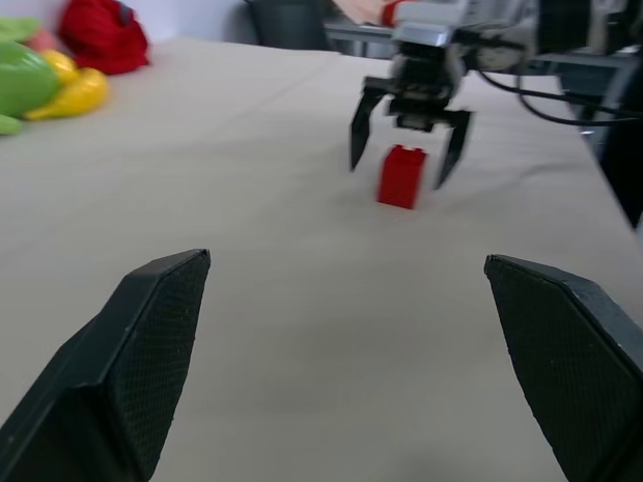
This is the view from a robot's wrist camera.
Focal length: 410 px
**what is distance between point x=507, y=46 and point x=4, y=144
[cm]**
48.3 centimeters

**what is distance of point x=194, y=316 to the camera
[cm]**
9.2 centimeters

**Give me the depth of point x=4, y=144. [cm]**
41.7 centimeters

**I'm trying to tell which is farther from the camera, point x=582, y=10 or point x=141, y=54.**
point x=141, y=54

**Estimate the distance that separates point x=197, y=282 and point x=141, y=54. [cm]**
72.4 centimeters

**which of point x=507, y=46 and point x=197, y=282 does the camera see from farther away**
point x=507, y=46

**Give me the direct distance from point x=582, y=10 to point x=410, y=56. [cm]**
12.0 centimeters

